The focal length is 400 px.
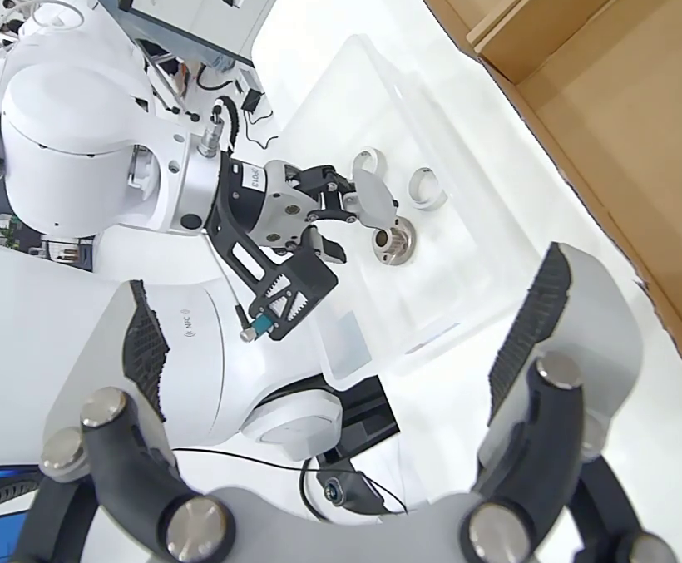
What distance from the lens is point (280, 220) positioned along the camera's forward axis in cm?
33.2

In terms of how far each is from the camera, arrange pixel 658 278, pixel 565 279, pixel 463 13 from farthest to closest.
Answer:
pixel 463 13
pixel 658 278
pixel 565 279

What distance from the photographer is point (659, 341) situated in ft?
0.864

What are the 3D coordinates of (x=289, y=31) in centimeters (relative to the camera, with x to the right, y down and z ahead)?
(-9.2, -41.3, 63.5)

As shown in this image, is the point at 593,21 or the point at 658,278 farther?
the point at 593,21

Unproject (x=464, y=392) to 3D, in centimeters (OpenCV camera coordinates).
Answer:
(11.4, 10.7, 37.9)

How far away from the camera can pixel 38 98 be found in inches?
8.82

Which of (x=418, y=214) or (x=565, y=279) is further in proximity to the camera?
(x=418, y=214)

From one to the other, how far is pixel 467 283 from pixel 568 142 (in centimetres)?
15.1

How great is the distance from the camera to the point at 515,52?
311mm

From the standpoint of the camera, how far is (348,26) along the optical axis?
0.530 metres

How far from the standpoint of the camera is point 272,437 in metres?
0.578

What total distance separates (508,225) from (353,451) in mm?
809

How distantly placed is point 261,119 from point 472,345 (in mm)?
2041

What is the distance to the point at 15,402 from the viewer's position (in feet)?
1.139

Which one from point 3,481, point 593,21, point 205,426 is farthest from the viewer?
point 205,426

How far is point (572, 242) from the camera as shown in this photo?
1.015 ft

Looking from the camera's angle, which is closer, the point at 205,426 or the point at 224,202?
the point at 224,202

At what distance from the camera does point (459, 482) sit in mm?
376

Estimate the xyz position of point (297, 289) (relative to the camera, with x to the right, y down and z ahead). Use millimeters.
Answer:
(-30, 6, 257)

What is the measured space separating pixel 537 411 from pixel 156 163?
27.9 centimetres

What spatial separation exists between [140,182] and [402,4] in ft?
1.270

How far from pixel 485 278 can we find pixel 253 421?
1.179 ft
